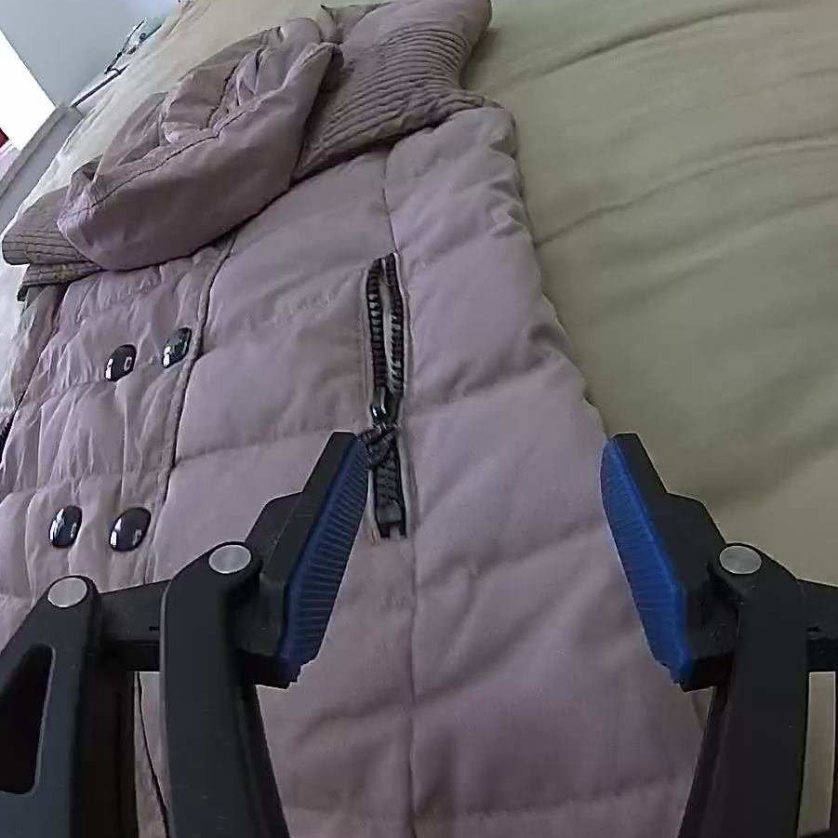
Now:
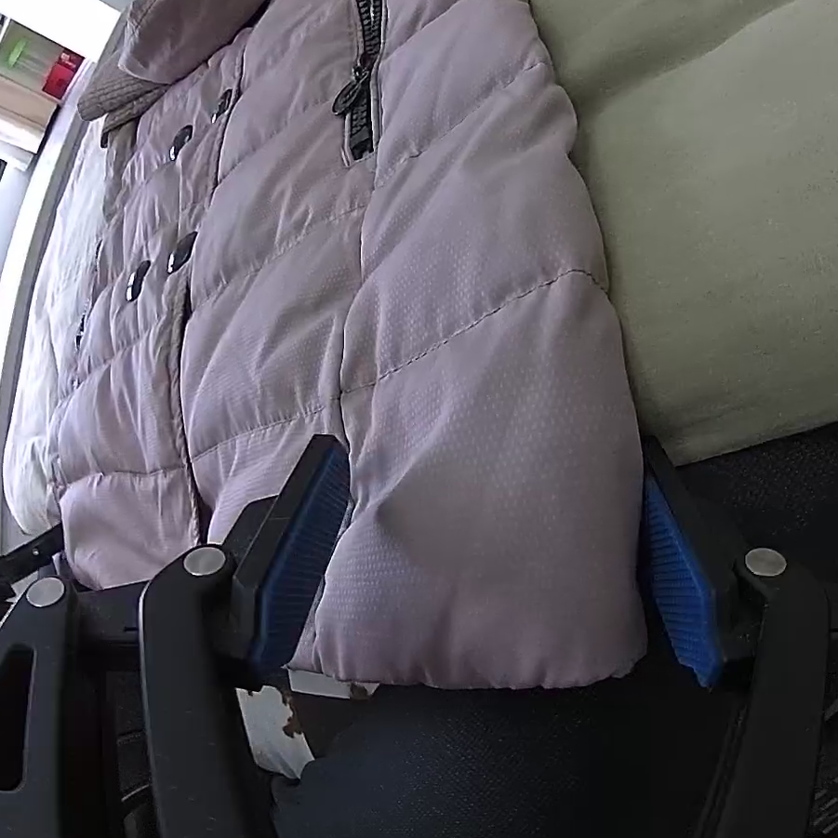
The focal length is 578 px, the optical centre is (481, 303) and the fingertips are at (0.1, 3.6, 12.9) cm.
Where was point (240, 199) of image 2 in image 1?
[219, 514]
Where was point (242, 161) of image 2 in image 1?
[213, 454]
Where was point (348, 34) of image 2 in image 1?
[355, 341]
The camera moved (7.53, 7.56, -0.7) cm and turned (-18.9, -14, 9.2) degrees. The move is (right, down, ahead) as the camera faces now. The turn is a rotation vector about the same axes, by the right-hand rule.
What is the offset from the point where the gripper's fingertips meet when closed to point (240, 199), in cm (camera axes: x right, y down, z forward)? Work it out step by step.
Match in image 1: (219, 514)
Lens distortion: large, but it has little effect on this depth
With the camera's turn undone = (219, 514) rotated by (18.9, 14, -9.2) degrees = (404, 331)
Shift in x = 404 - 240 = 164 px
Pixels from centre = 404 - 481 = -77 px
Depth = (focal length * move right - pixels from centre * move ahead) / shift = (578 * 7.53 - (-77) * (-0.7)) / 164 = (4352.34 - 53.9) / 164 = 4298.44 / 164 = 26.2 cm
Right of the camera ~ -11.8 cm
Down from the camera ~ -5.1 cm
Offset = (right, down, depth) - fingertips = (-11.8, -5.1, 26.2) - (0.1, 3.6, 12.9) = (-11.9, -8.7, 13.3) cm
Between the fingers? no
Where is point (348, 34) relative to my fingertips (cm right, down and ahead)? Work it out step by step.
Match in image 1: (355, 341)
Lens distortion: too large to triangulate
Estimated depth ~ 27.1 cm
Right of the camera ~ -6.9 cm
Down from the camera ~ -13.9 cm
Offset = (right, down, depth) - fingertips = (-6.9, -13.9, 27.1) - (0.1, 3.6, 12.9) = (-7.0, -17.5, 14.2) cm
Between the fingers? no
